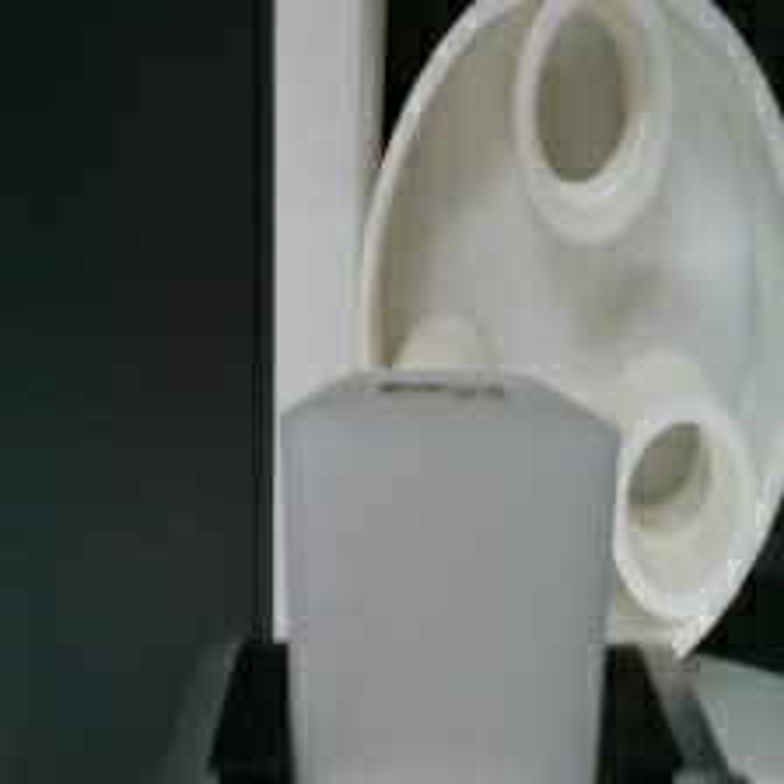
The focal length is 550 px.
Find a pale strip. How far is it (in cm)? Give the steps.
Pixel: (330, 176)
Edges: (274, 208), (365, 208)
Size in the image = 365 - 274 = 91 px
Real size: about 2.2 cm
Depth = focal length * real size / size in the image = 550 * 2.2 / 91 = 13.3 cm
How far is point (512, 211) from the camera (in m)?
0.147
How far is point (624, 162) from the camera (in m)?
0.132
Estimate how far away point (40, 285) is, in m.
0.183
